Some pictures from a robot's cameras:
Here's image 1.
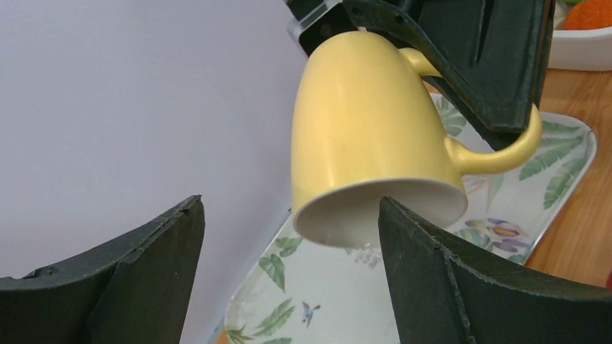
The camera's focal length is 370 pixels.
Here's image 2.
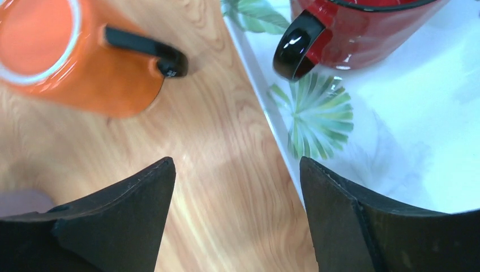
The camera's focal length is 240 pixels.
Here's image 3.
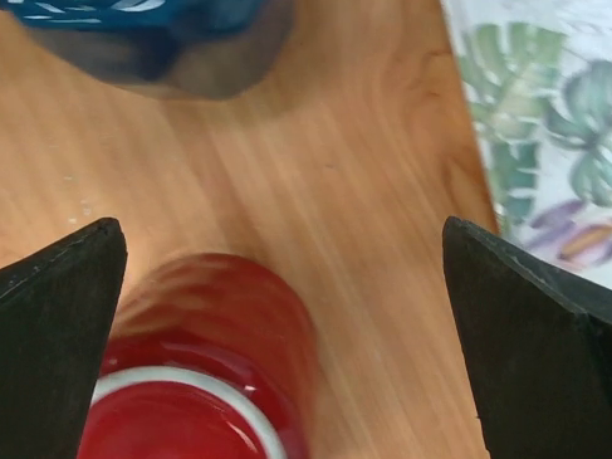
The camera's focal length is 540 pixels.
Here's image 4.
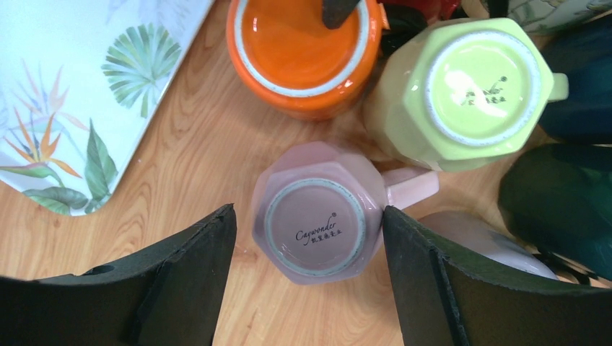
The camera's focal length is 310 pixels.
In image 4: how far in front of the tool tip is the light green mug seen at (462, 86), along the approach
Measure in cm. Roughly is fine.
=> 3 cm
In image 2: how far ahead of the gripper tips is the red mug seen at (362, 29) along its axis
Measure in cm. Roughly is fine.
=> 4 cm
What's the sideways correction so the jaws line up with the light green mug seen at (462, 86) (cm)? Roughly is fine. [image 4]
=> right: 7 cm
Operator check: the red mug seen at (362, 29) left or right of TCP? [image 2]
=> right
